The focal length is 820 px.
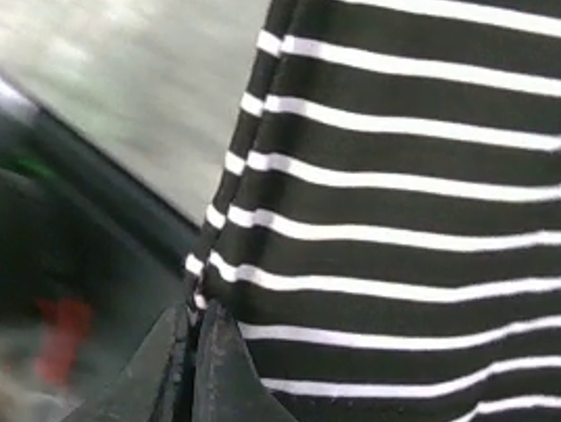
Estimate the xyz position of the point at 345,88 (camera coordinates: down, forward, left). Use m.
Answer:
(-0.027, 0.181, -0.014)

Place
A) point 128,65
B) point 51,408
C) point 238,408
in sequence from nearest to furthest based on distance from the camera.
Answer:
point 238,408, point 128,65, point 51,408

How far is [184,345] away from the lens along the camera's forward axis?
12.2 centimetres

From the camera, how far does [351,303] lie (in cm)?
19.0

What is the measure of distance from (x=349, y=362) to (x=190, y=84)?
0.322 feet

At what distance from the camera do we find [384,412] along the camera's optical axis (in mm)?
197

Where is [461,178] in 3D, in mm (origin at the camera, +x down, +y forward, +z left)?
(-7, 183, -40)

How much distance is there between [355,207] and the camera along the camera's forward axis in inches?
7.33

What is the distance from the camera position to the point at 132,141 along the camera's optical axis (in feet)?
0.852

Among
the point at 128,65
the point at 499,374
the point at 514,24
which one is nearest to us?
the point at 514,24

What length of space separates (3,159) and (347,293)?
147mm

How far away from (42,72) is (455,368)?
0.167m

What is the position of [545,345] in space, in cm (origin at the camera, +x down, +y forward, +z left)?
(3.2, 19.5, -6.2)

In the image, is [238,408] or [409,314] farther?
[409,314]

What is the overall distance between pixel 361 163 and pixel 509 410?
7.3 centimetres

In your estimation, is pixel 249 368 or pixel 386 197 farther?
pixel 386 197

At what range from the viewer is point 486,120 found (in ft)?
0.589

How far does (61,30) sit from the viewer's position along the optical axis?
0.265 m

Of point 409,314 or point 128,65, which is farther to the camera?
point 128,65

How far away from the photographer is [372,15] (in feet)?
0.582

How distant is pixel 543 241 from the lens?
0.186m

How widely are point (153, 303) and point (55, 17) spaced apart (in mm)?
99

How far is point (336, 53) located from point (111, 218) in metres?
0.117
